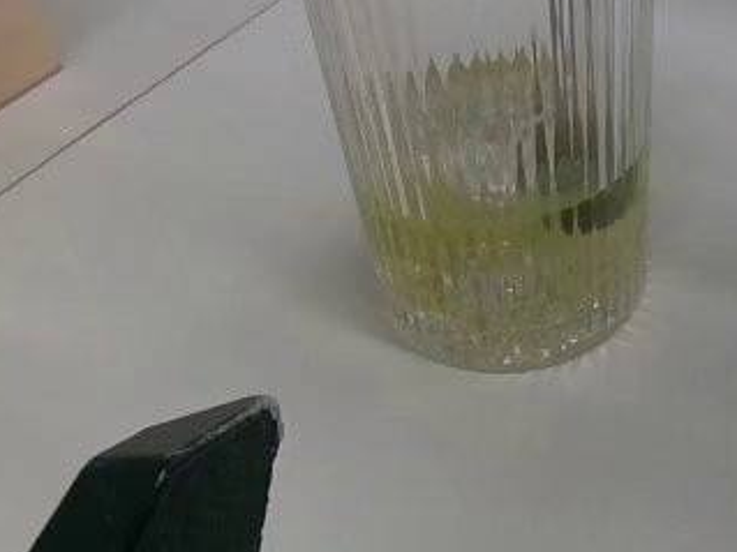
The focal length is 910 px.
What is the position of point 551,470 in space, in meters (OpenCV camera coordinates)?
(0.038, 0.040, 0.186)

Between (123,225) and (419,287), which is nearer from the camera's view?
(419,287)

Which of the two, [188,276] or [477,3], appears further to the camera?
[188,276]

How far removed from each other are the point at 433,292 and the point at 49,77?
0.21 metres

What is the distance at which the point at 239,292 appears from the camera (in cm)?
24.8

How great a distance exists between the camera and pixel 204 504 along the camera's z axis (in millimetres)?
81

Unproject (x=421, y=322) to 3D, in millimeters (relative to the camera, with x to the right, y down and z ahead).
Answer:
(13, 11, 219)

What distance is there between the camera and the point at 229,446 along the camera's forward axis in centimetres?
8.9

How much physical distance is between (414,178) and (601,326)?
0.06m

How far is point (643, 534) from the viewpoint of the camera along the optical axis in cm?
16.9

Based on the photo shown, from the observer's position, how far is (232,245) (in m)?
0.26

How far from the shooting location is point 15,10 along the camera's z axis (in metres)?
0.34

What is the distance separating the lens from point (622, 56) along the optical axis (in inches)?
7.23

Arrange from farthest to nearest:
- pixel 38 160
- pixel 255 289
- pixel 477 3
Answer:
pixel 38 160 > pixel 255 289 > pixel 477 3

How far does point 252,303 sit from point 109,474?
167 millimetres

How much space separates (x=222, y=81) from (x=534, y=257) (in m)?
0.17

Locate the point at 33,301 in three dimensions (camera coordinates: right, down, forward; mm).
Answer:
(-90, 7, 263)

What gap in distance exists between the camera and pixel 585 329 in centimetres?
21.1

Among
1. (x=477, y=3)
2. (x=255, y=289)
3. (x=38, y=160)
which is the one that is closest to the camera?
(x=477, y=3)

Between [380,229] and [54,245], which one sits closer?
[380,229]

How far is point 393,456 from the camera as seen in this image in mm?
198

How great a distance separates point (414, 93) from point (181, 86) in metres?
0.17

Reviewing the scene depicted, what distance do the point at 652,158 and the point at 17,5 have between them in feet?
0.73
